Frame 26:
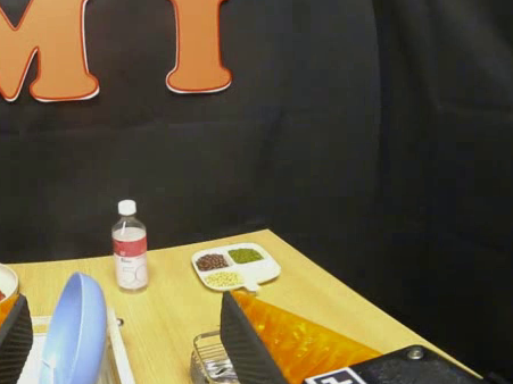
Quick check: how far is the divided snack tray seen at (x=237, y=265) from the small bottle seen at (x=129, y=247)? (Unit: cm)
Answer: 21.5 cm or so.
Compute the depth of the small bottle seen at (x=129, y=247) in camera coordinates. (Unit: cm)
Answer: It's roughly 55.4 cm from the lens.
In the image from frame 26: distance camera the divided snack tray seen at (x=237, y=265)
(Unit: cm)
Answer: Looks like 68.5 cm.
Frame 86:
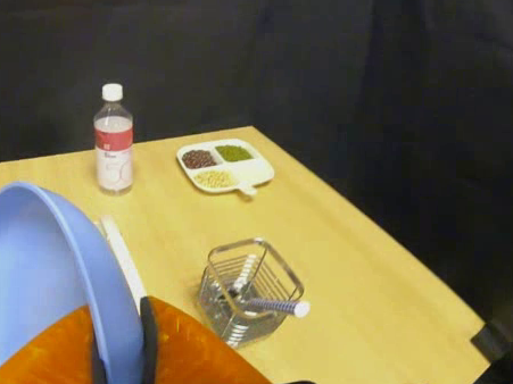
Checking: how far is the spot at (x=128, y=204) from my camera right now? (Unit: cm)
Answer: Estimated at 53.2 cm.
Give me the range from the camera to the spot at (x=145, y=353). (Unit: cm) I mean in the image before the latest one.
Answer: Maybe 45.1 cm.
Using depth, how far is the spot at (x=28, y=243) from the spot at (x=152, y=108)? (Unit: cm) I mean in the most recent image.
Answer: The distance is about 58.7 cm.
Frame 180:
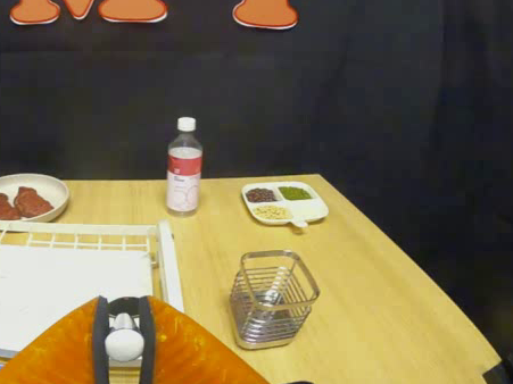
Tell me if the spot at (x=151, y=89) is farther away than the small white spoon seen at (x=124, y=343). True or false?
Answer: True
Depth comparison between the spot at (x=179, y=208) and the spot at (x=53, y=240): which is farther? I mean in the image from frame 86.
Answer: The spot at (x=179, y=208), I'd say.
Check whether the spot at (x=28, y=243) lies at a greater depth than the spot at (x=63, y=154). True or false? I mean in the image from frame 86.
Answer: False
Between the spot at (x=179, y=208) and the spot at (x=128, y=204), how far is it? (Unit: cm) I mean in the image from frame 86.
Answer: Around 7.7 cm, point to point.
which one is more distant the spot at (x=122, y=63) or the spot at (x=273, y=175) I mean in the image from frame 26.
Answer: My answer is the spot at (x=273, y=175).
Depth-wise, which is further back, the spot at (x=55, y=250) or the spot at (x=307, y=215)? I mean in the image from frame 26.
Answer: The farther one is the spot at (x=307, y=215).
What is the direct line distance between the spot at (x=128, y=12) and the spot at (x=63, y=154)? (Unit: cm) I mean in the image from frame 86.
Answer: That's roughly 33.5 cm.
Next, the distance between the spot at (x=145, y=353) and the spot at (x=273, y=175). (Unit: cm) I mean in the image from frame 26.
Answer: approx 58.1 cm
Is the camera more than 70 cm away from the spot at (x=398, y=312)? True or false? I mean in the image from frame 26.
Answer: True
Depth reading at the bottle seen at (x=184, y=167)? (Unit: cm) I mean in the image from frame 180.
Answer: About 58.9 cm.
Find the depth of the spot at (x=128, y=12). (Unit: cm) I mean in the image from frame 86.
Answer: 57.6 cm.
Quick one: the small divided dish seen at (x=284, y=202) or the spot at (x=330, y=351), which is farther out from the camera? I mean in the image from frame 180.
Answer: Farther: the small divided dish seen at (x=284, y=202)
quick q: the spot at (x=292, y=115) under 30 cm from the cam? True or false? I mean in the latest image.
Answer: False
